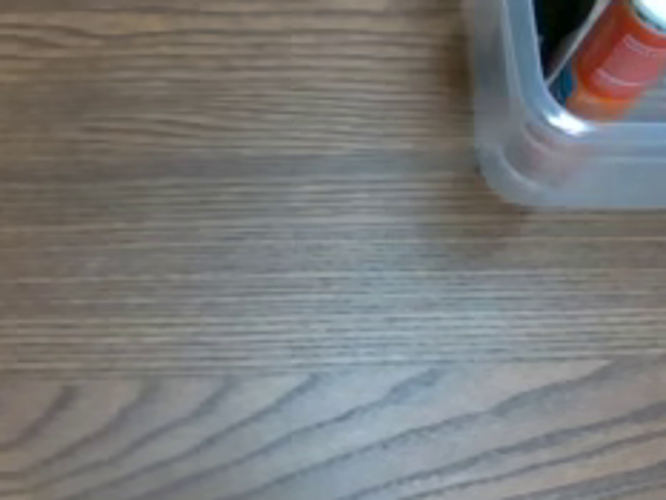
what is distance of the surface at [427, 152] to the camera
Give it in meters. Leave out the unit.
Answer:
0.392
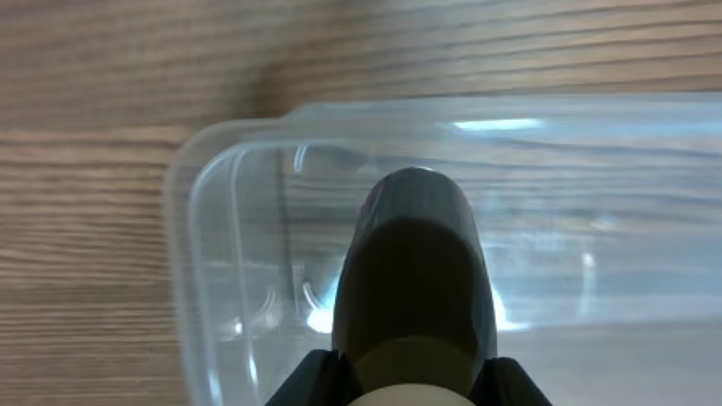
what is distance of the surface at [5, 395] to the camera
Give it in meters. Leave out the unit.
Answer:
0.272
